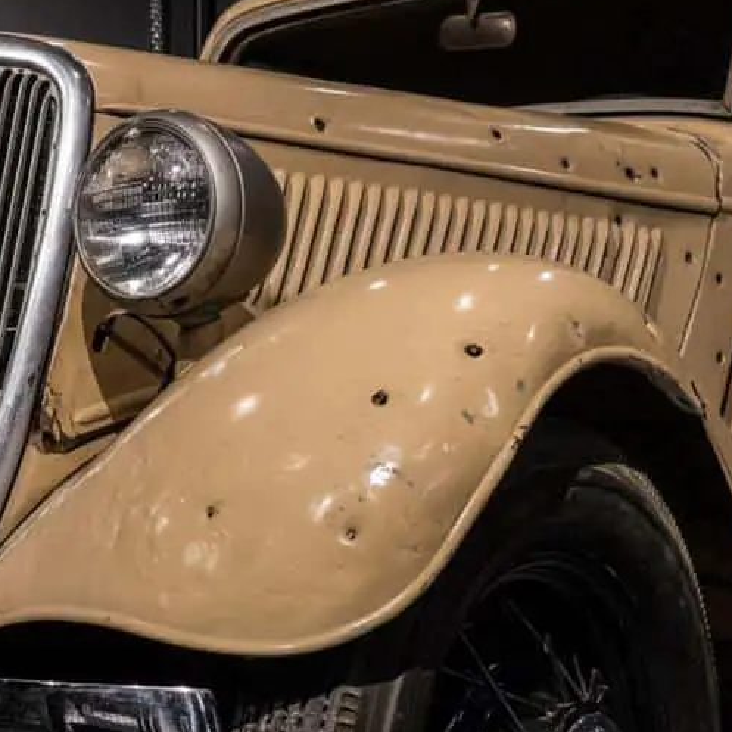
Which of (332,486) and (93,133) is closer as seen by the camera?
(332,486)

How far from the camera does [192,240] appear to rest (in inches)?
73.3

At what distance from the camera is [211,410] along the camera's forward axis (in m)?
1.79

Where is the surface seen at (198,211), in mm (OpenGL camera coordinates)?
(-190, 175, -1860)

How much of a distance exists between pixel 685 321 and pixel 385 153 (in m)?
0.68

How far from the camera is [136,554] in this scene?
1.68m

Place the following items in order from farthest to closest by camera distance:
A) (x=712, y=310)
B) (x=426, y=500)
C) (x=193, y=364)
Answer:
(x=712, y=310)
(x=193, y=364)
(x=426, y=500)

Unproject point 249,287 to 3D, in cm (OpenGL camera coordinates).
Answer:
(-14, 9, -195)

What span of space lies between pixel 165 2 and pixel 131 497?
552 cm

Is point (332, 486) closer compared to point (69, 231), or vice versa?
point (332, 486)

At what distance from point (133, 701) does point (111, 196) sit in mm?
587

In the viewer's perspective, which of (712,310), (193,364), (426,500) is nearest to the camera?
(426,500)

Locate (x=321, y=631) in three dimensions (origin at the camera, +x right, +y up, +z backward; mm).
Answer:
(-42, -254, -1577)

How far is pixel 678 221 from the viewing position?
8.81 ft

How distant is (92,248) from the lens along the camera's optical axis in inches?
74.3

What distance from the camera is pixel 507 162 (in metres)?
2.45

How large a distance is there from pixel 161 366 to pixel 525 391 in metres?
0.49

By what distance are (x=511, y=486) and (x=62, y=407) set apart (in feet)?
1.80

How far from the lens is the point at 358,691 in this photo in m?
1.62

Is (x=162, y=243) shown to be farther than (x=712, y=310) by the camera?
No

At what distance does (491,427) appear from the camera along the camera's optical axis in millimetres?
1715

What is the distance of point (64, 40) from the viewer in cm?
211

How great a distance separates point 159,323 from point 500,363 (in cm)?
47
